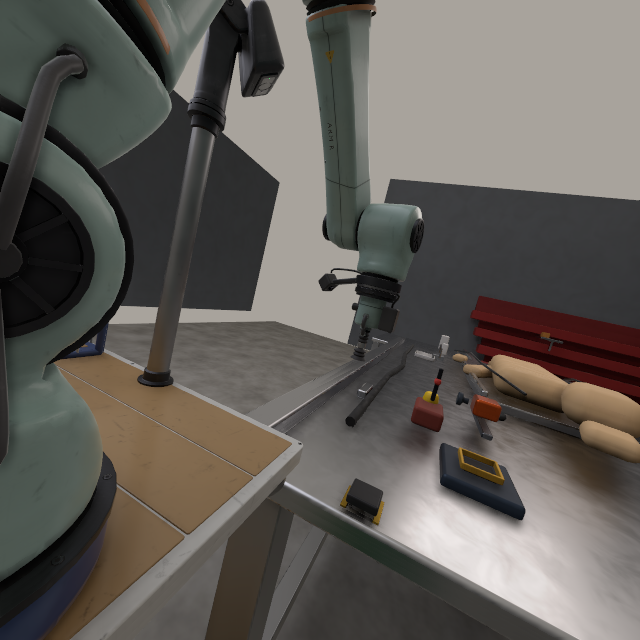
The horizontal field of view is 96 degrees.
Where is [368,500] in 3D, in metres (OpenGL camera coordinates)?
(0.076, -0.285, -0.454)

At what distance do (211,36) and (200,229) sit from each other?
6820 mm

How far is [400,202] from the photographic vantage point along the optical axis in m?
6.93

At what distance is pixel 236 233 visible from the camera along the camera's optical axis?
757.6cm

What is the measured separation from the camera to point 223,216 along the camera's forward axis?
701.3 centimetres

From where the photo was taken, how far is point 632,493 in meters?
0.77

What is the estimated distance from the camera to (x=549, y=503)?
0.62 meters

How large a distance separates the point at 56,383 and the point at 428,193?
302.02 inches

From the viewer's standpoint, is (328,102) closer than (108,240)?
No

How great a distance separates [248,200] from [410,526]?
8266mm

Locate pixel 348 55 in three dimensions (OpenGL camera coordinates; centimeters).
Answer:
(3.1, 28.9, -31.5)

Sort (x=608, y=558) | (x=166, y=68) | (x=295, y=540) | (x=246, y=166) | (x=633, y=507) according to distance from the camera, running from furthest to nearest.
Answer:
(x=246, y=166), (x=295, y=540), (x=633, y=507), (x=608, y=558), (x=166, y=68)

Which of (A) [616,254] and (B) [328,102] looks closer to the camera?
(B) [328,102]

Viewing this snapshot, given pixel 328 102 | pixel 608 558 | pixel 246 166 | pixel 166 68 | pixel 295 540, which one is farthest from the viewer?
pixel 246 166

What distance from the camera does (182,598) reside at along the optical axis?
3.356ft

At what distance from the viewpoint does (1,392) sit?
0.361ft

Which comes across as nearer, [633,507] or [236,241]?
[633,507]

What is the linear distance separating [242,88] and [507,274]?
276.49 inches

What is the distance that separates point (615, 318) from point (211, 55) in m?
7.69

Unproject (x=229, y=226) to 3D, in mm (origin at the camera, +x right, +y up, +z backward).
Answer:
(-2289, 2364, -7282)

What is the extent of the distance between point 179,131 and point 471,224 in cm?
625.7

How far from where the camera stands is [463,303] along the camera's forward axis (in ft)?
21.12

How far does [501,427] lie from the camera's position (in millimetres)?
1052
